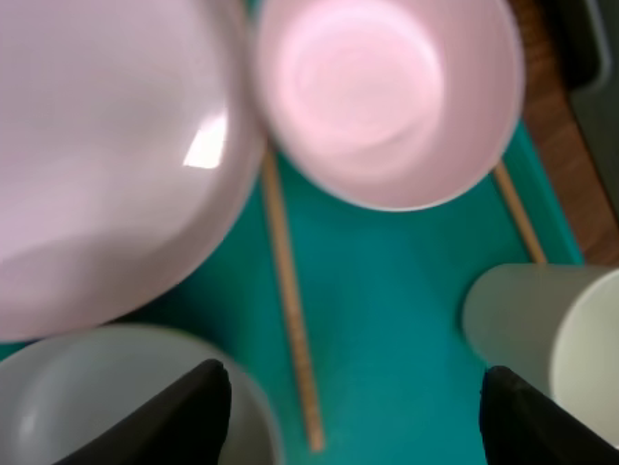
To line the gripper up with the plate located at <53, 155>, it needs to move 12.9 cm left.
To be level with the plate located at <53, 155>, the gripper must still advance 11.1 cm.
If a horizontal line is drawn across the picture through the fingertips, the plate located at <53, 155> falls above it.
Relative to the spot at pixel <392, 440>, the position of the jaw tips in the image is higher.
